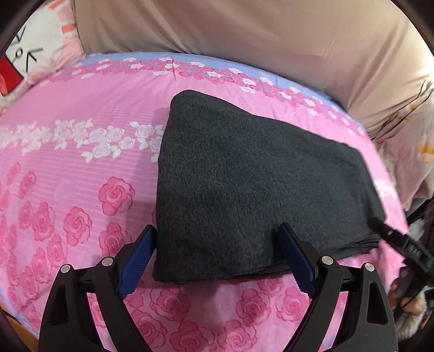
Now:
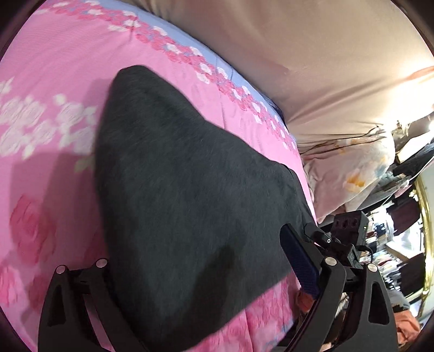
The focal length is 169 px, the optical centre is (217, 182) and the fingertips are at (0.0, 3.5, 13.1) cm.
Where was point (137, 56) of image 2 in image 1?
[185, 88]
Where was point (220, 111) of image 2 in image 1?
[270, 111]
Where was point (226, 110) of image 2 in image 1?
[277, 109]
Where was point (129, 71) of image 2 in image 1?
[178, 96]
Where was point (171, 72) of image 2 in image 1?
[216, 92]
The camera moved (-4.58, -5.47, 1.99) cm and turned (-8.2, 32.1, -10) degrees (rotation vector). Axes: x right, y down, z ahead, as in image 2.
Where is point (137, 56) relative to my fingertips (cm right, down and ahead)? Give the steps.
Match in image 1: (185, 88)
Lens distortion: too large to triangulate
Depth by eye ~ 16.1 cm
Right of the camera ~ -10.8 cm
Down from the camera ~ -17.0 cm
From the fingertips = (right, down, depth) - fingertips = (-10.8, -17.0, 16.1) - (0.0, 3.5, 13.1) = (-10.8, -20.5, 3.0) cm
Is that point where the fingertips would close? no
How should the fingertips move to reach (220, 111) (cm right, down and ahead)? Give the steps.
Match in image 1: (270, 111)
Lens distortion: too large to triangulate
Depth by eye ~ 28.4 cm
Right of the camera ~ 0.6 cm
Down from the camera ~ -12.8 cm
From the fingertips = (right, down, depth) - fingertips = (0.6, -12.8, 28.4) - (0.0, 3.5, 13.1) = (0.6, -16.3, 15.3) cm
Is that point where the fingertips would close? no
